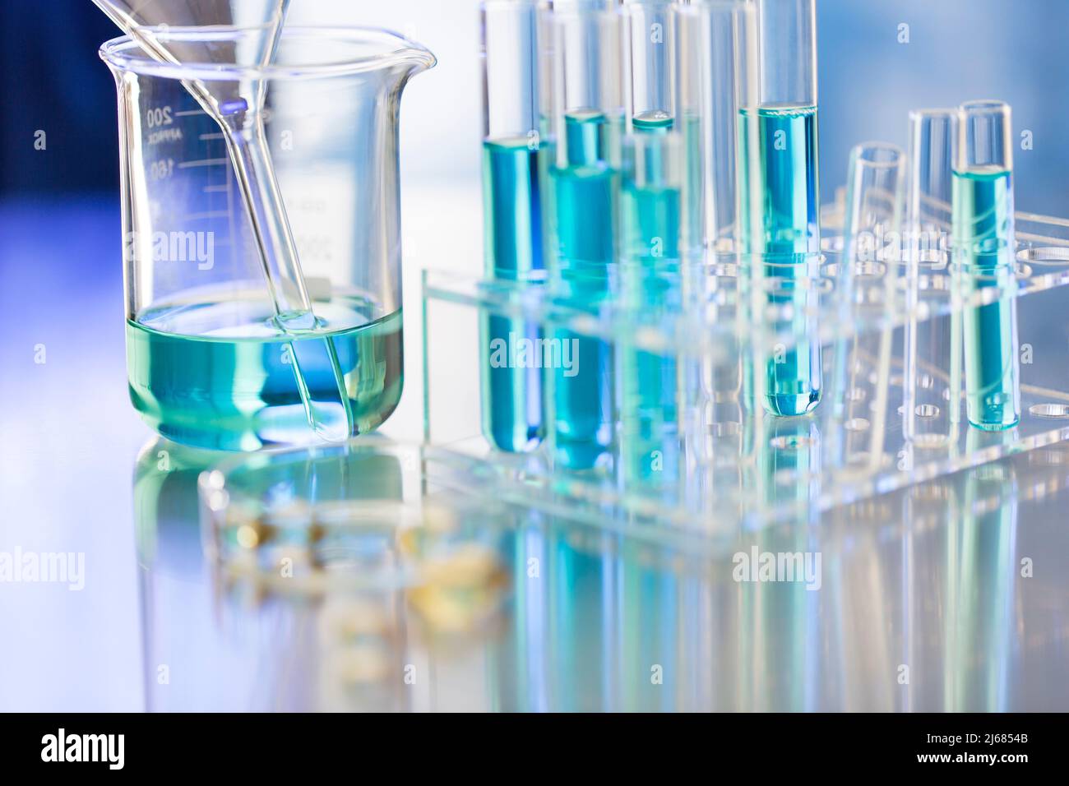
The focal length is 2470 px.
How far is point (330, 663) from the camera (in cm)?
51.9
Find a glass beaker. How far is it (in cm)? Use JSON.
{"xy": [219, 255], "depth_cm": 61.7}
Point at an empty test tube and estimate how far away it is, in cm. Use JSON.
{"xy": [931, 285], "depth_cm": 58.5}
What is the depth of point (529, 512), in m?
0.582
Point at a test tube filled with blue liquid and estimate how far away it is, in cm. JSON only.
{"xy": [586, 224], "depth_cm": 57.2}
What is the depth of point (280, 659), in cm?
52.1
